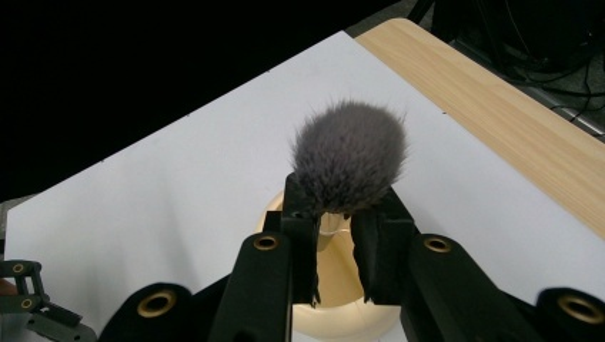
[request] Between pixel column 433, row 204 and pixel column 341, row 324, what's closest to the camera?
[reply] pixel column 341, row 324
[request] What distance is pixel column 67, row 272 from the camera at?
[reply] ~33.0 cm
[request] Work out whether pixel column 581, row 223 or pixel column 89, row 282 is the more distant one.
[reply] pixel column 89, row 282
[request] For this image, is the camera closer to pixel column 467, row 270 or not, when compared with pixel column 103, row 308?
[reply] yes
